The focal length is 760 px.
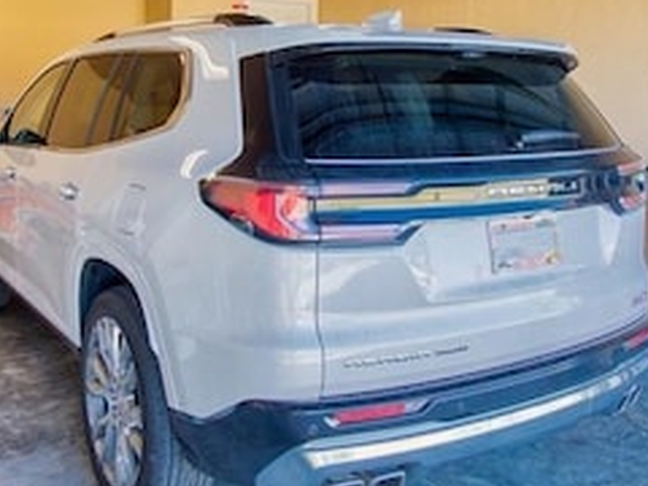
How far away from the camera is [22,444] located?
3.16 meters

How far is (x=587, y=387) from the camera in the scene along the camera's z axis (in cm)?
237

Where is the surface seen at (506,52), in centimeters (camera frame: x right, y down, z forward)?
(56, -60, 235)

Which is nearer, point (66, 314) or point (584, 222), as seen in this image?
point (584, 222)

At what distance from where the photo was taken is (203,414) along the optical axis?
2.11 metres

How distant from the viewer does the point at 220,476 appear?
2.12m

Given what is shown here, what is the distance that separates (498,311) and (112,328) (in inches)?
49.4

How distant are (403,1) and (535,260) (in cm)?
567

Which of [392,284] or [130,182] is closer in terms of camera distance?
[392,284]

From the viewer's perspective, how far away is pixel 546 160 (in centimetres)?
227

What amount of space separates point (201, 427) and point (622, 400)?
130 centimetres

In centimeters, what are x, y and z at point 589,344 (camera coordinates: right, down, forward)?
(77, 28, 237)

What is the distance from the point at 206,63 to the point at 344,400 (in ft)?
3.53

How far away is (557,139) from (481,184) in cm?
42

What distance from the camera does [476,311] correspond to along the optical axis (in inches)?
83.1

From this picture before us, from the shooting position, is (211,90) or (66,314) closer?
(211,90)

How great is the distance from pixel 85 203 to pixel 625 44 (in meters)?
4.20

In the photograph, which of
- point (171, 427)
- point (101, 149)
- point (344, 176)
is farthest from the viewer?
point (101, 149)

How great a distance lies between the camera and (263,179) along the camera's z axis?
1.92 m

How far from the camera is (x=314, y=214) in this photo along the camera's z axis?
1891 mm

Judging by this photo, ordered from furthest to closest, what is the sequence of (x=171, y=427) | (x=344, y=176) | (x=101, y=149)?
(x=101, y=149) → (x=171, y=427) → (x=344, y=176)

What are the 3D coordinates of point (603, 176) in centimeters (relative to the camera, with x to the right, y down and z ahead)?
(85, -22, 240)

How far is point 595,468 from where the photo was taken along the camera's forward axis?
3172 mm
